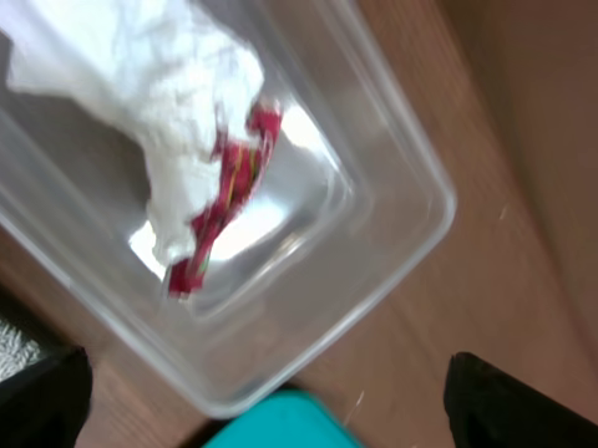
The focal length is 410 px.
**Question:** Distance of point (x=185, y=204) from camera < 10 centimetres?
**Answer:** no

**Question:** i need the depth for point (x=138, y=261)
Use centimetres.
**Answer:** 28.0 centimetres

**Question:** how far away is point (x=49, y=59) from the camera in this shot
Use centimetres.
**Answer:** 22.6 centimetres

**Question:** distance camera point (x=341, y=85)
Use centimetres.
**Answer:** 31.2 centimetres

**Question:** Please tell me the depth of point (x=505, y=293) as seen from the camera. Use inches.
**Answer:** 16.5 inches

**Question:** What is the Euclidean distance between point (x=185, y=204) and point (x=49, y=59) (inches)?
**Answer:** 4.5 inches

